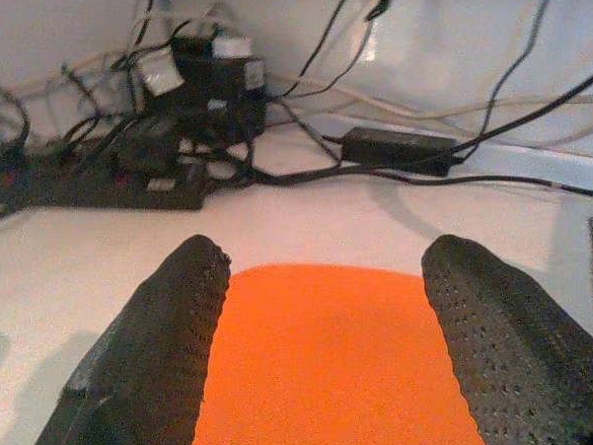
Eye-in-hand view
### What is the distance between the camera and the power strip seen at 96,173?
approximately 0.396 m

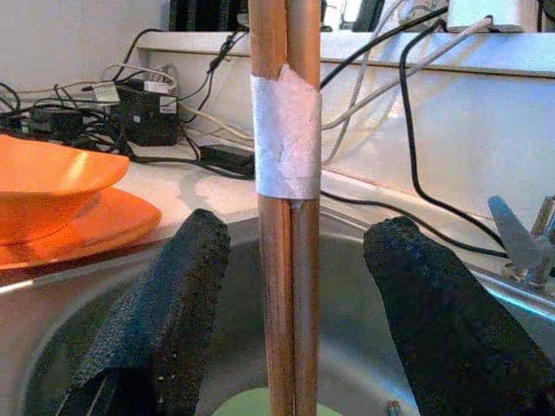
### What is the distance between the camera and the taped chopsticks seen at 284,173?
approximately 0.083 m

